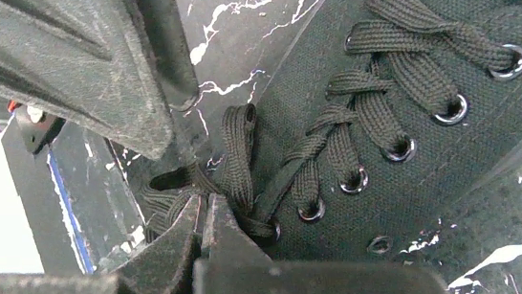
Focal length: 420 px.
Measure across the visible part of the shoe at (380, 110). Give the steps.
Physical span ≈ 7.9 cm
Edges: (299, 38), (469, 190)
Apparent span = √((469 - 299)² + (190 - 38)²) = 228 px
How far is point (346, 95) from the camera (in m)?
0.129
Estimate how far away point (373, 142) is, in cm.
11.9
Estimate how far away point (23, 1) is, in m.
0.108
